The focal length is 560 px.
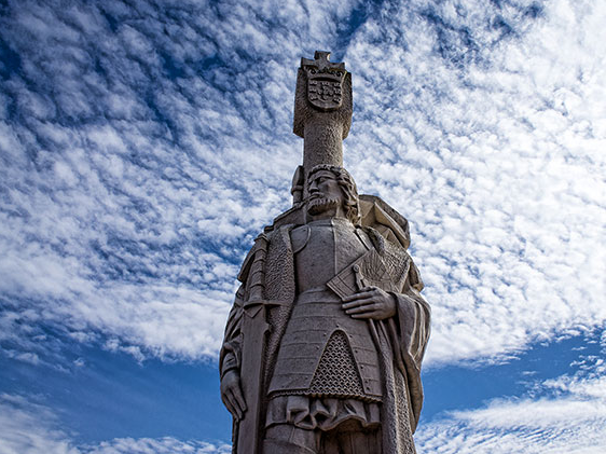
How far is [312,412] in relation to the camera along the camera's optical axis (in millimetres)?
4824

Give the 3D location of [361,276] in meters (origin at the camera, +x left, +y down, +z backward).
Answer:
(-0.61, 0.51, -5.75)

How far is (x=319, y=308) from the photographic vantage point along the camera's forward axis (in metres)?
5.44

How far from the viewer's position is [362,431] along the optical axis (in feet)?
16.3

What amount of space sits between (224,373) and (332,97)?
4.71m

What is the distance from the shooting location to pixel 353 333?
5.26m

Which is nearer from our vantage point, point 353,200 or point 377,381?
point 377,381

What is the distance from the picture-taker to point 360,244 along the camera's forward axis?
6.14 meters

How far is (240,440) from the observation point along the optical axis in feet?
16.7

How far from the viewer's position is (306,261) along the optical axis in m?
5.93

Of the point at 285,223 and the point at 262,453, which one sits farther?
the point at 285,223

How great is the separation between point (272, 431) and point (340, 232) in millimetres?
2234

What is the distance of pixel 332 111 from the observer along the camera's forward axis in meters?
8.49

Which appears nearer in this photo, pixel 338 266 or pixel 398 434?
pixel 398 434

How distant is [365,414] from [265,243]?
7.40 ft

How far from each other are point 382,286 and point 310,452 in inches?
75.0

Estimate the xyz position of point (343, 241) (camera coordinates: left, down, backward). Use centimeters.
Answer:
(-44, 15, -605)

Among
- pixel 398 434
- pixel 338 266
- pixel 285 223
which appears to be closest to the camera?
pixel 398 434

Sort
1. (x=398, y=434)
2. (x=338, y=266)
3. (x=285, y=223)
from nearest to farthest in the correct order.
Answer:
1. (x=398, y=434)
2. (x=338, y=266)
3. (x=285, y=223)

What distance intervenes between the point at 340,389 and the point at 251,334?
1121 mm

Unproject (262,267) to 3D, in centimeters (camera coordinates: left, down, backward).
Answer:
(44, 44, -603)

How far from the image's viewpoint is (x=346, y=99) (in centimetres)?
880

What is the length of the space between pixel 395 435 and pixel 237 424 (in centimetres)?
154
